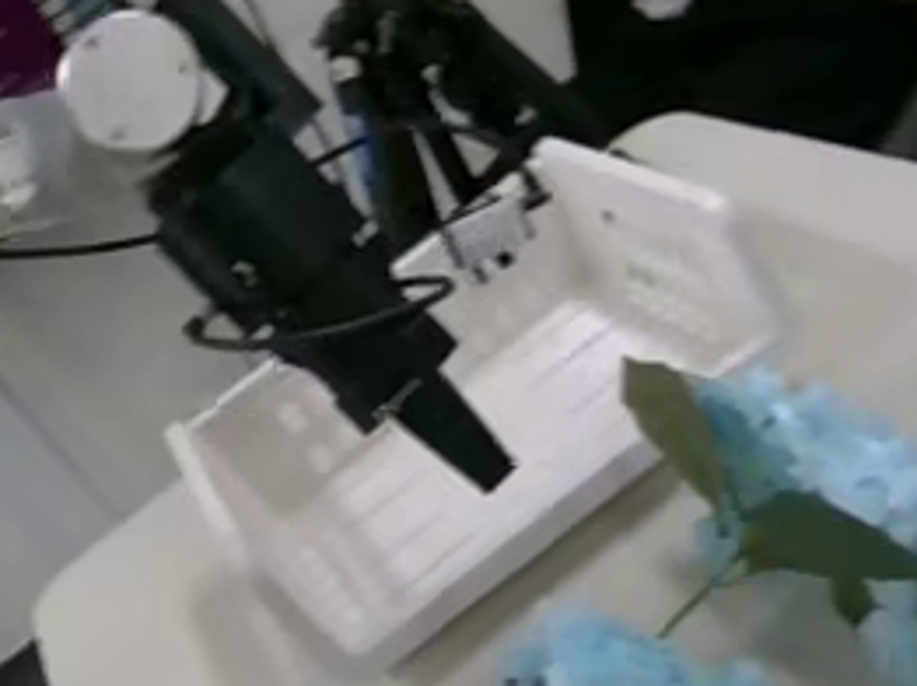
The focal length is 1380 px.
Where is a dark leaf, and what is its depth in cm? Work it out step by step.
Location: (663, 404)
Edges: (636, 361), (719, 499)
Span in the image = √((719 − 636)² + (499 − 361)²) = 161 px
Actual span ≈ 8.7 cm
Depth = focal length × actual span / span in the image = 1380 × 8.7 / 161 = 74.6 cm
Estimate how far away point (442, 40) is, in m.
1.235
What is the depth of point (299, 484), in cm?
104.2
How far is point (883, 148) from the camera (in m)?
1.676
